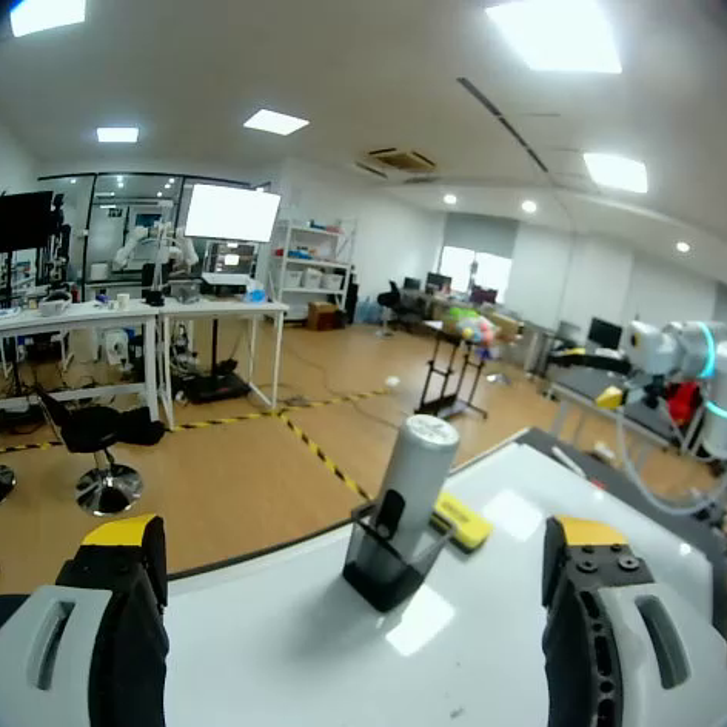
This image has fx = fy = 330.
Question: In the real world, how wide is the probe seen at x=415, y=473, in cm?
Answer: 4.6 centimetres

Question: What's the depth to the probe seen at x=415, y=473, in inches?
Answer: 9.3 inches

